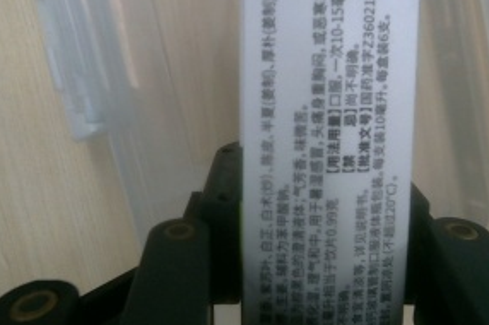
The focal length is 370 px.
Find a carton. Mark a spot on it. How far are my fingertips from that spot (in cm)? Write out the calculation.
Where the fingertips would meet: pixel (291, 173), depth ≈ 11.2 cm
Carton: pixel (329, 112), depth ≈ 6.7 cm
Ahead = object depth - fingertip depth = 6.7 - 11.2 = -4.5 cm
Right of the fingertips ≈ 0.3 cm
Down from the fingertips ≈ -1.4 cm
Total distance = √(ahead² + right² + down²) = √((-4.5)² + 0.3² + (-1.4)²) = 4.7 cm
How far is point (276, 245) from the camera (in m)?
0.07
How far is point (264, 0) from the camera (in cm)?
6.4
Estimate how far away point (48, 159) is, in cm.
21.4
